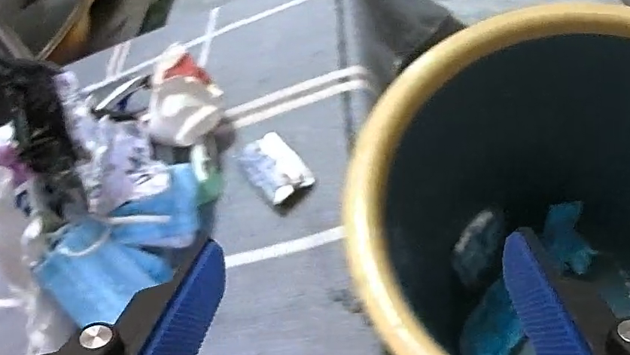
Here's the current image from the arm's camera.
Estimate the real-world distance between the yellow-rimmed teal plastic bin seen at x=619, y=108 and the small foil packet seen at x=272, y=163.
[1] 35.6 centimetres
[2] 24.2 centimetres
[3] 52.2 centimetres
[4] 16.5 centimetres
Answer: 2
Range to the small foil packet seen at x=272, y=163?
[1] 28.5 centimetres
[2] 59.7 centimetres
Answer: 1
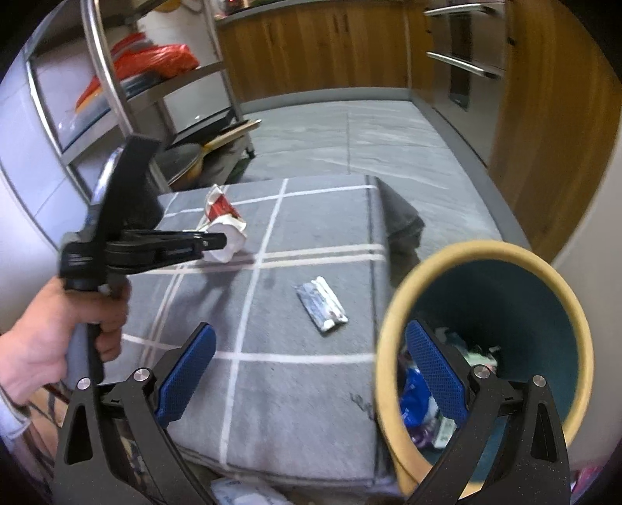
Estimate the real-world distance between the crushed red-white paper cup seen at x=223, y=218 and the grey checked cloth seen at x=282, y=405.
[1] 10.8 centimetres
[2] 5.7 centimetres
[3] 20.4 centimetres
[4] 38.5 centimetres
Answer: 3
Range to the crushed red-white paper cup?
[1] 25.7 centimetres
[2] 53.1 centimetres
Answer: 1
